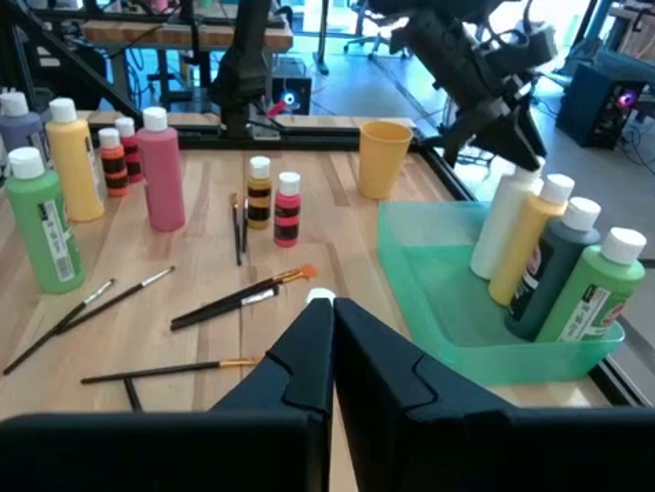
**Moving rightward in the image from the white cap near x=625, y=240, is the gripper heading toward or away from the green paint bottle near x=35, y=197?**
away from

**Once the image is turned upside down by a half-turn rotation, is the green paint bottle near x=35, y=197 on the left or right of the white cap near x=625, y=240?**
right

